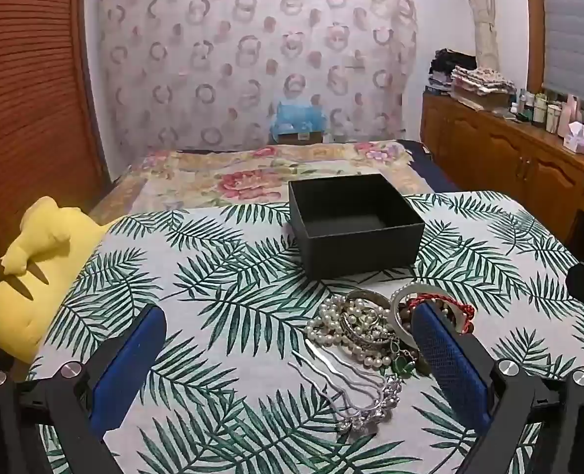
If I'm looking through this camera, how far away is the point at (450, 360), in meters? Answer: 0.08m
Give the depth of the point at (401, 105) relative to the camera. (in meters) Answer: 2.04m
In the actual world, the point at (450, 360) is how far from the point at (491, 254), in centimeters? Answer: 33cm
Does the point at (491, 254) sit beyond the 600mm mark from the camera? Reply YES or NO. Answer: NO
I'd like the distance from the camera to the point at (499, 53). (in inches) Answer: 58in
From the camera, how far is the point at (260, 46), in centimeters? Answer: 177cm
